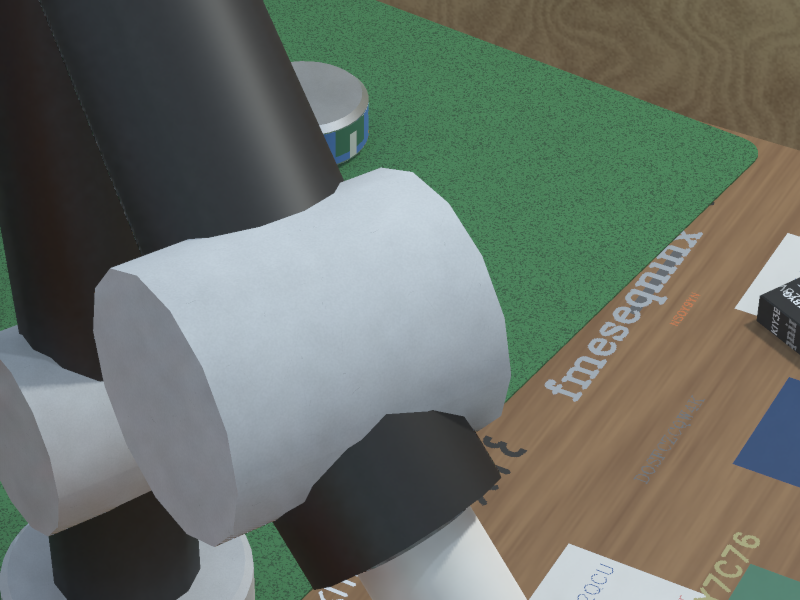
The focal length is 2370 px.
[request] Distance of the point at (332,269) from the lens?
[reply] ~75.8 centimetres
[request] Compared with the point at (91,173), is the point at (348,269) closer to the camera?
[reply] yes
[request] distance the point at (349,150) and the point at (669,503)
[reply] ~36.2 centimetres
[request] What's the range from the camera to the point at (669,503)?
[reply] ~128.1 centimetres
